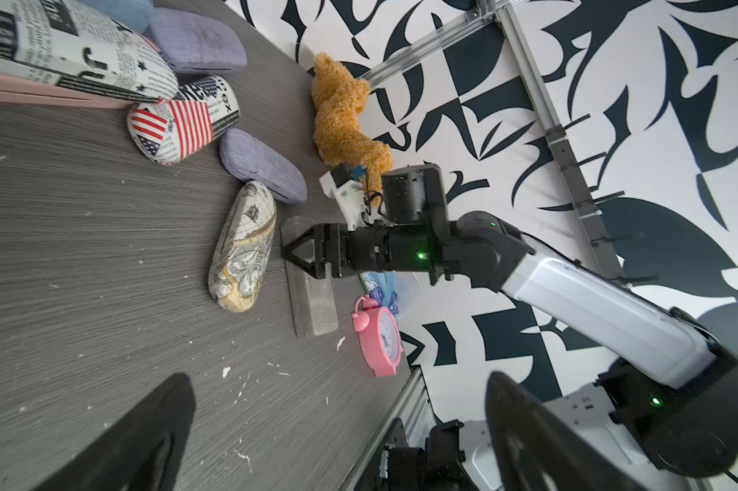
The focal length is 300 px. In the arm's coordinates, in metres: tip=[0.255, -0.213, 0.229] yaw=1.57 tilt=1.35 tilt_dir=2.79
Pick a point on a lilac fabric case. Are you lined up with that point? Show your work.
Lilac fabric case: pixel (249, 159)
Going straight down, the gripper lands at: (37, 437)
Error right in the image ≈ 0.068 m
Error up in the image ≈ 0.279 m
Image right, in the arm's axes = (cos(yaw), sin(yaw)) = (cos(1.57), sin(1.57)) = (0.001, 1.000)
Image up, in the arm's axes = (-sin(yaw), cos(yaw)) = (-1.000, 0.001)
Move = error right * image right + error up * image up = 0.068 * (0.001, 1.000) + 0.279 * (-1.000, 0.001) = (-0.279, 0.068) m
New position = tip + move = (0.255, -0.213) + (-0.279, 0.068) = (-0.024, -0.145) m
Length of the move = sqrt((-0.279)^2 + 0.068^2) = 0.287 m
Lined up (within 0.02 m)? 0.287 >= 0.02, so no
